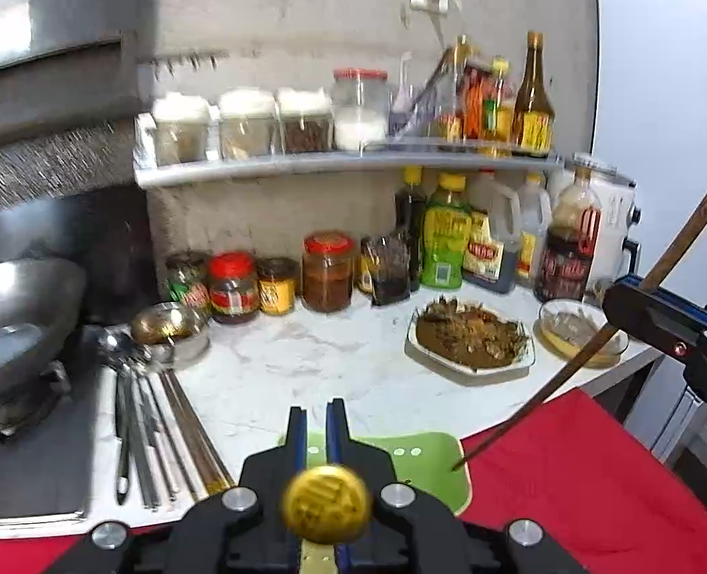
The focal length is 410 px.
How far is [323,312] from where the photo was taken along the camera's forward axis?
74.9 cm

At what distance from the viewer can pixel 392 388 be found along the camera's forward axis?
569 millimetres

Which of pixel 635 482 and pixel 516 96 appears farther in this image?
pixel 516 96

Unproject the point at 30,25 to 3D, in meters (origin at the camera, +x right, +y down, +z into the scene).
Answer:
(-0.441, -0.394, 0.360)

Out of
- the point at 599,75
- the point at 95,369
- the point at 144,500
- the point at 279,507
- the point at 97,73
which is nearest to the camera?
the point at 279,507

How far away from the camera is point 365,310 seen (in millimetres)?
768

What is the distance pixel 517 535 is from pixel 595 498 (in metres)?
0.454

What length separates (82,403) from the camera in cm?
46.0

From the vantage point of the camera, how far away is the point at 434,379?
591mm

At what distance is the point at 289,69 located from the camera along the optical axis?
0.618 meters

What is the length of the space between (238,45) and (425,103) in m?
0.323

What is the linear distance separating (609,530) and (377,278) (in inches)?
22.68

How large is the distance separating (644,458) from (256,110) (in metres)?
0.723

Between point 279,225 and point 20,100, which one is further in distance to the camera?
point 279,225

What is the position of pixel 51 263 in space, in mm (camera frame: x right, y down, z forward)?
(-470, -47, 519)

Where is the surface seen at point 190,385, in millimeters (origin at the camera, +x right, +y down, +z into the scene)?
(-232, 140, 542)

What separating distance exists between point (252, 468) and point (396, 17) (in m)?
0.788

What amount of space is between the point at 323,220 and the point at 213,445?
45.8cm

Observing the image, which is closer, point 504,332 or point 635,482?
point 635,482

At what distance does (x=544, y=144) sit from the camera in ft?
2.430

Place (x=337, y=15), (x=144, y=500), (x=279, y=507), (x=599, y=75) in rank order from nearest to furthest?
1. (x=279, y=507)
2. (x=144, y=500)
3. (x=337, y=15)
4. (x=599, y=75)

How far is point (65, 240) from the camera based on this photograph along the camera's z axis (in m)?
0.564

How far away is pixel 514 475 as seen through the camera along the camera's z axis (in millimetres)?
420
